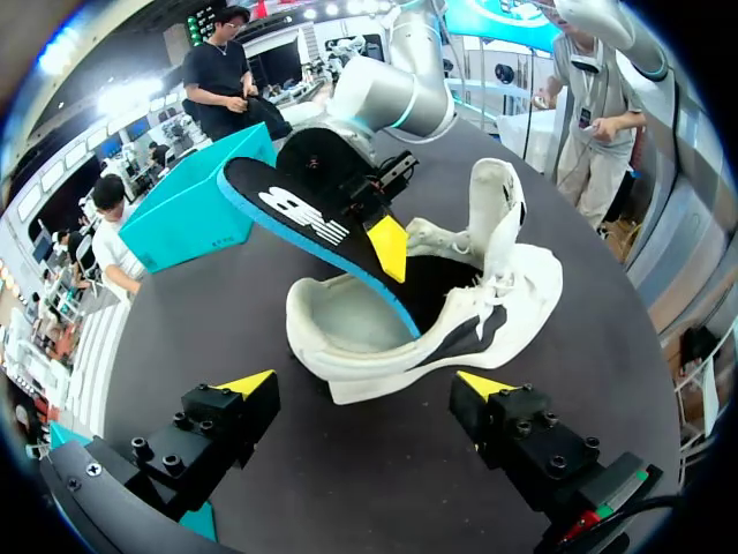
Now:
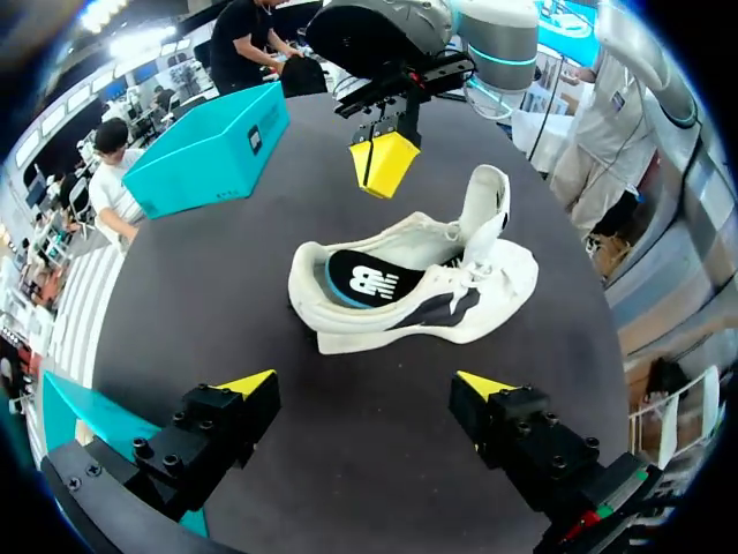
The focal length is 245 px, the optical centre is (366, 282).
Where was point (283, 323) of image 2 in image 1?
[288, 374]
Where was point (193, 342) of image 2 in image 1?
hidden
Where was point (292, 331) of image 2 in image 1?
[299, 382]
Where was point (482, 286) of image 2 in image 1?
[507, 300]
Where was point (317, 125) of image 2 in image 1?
hidden
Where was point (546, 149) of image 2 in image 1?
[536, 149]
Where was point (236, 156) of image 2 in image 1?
[227, 201]
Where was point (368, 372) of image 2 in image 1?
[392, 417]
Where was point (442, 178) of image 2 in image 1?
[442, 193]
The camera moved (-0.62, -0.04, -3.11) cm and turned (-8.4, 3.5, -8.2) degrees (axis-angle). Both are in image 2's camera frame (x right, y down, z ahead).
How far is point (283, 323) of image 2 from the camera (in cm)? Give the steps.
Match in image 1: (288, 374)
Lens distortion: too large to triangulate
Depth: about 27.6 cm
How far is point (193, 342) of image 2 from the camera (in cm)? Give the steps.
Match in image 1: hidden, so can't triangulate
Depth: about 26.0 cm
